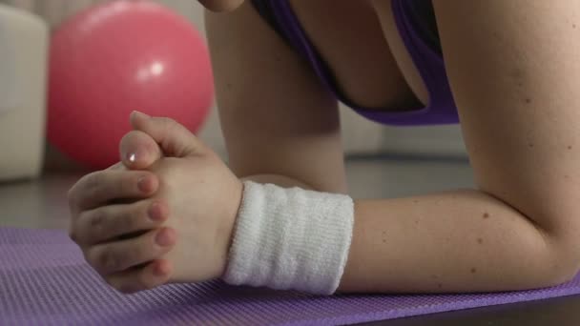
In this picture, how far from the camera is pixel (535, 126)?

28.9 in.

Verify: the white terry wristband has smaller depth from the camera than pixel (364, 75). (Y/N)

Y.

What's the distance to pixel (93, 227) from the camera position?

26.9 in.

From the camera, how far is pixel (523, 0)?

28.7 in.

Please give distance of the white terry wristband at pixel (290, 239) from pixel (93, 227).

4.9 in.

